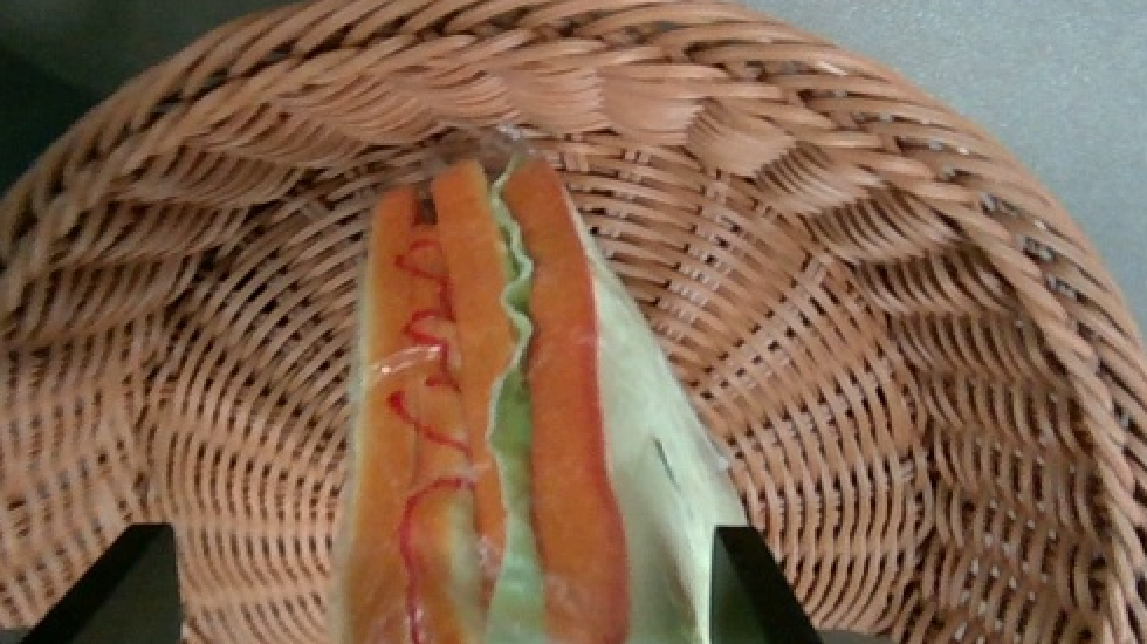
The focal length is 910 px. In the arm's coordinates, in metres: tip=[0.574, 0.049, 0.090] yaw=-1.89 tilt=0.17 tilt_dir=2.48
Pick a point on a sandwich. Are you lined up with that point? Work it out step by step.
Sandwich: at (490, 450)
Where the gripper would land: (451, 539)
Gap right in the picture ≈ 0.009 m
Gap up in the picture ≈ 0.027 m
Picture right, in the arm's axes = (cos(yaw), sin(yaw)) = (cos(-1.89), sin(-1.89)) = (-0.314, -0.949)
Picture up, in the arm's axes = (-sin(yaw), cos(yaw)) = (0.949, -0.314)
Move = gap right * picture right + gap up * picture up = 0.009 * (-0.314, -0.949) + 0.027 * (0.949, -0.314) = (0.023, -0.017) m
Goal = tip + move = (0.574, 0.049) + (0.023, -0.017) = (0.597, 0.032) m
Length of the move = sqrt(0.023^2 + (-0.017)^2) = 0.029 m
Lined up (within 0.02 m)? 0.029 >= 0.02, so no
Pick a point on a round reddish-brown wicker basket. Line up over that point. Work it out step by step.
Round reddish-brown wicker basket: at (888, 284)
Where the gripper would land: (451, 539)
Gap right in the picture ≈ 0.097 m
Gap up in the picture ≈ 0.024 m
Picture right, in the arm's axes = (cos(yaw), sin(yaw)) = (cos(-1.89), sin(-1.89)) = (-0.314, -0.949)
Picture up, in the arm's axes = (-sin(yaw), cos(yaw)) = (0.949, -0.314)
Move = gap right * picture right + gap up * picture up = 0.097 * (-0.314, -0.949) + 0.024 * (0.949, -0.314) = (-0.008, -0.100) m
Goal = tip + move = (0.574, 0.049) + (-0.008, -0.100) = (0.566, -0.051) m
Length of the move = sqrt((-0.008)^2 + (-0.100)^2) = 0.100 m
Lined up before moving (within 0.02 m)? 0.100 >= 0.02, so no
